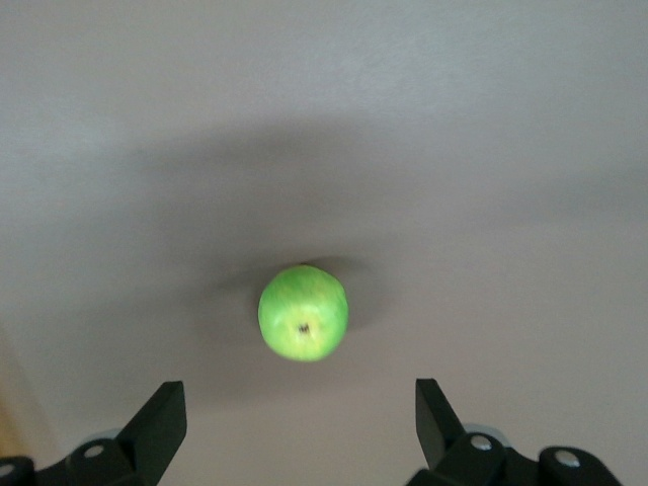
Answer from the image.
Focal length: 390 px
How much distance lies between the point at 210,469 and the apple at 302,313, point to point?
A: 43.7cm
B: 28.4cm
B: 28.4cm
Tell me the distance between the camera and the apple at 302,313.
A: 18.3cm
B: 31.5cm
B: 31.5cm
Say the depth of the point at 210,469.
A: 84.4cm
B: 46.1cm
B: 46.1cm
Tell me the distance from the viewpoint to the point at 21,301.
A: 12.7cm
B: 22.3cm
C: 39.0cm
C: 39.0cm
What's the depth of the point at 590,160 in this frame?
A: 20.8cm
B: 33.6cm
B: 33.6cm
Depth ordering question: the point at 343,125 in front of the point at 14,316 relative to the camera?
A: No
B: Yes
B: Yes
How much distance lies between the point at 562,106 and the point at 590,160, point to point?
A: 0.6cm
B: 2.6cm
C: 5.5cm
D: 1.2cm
C: 5.5cm
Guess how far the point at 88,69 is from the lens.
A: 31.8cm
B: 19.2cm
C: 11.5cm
A: 31.8cm
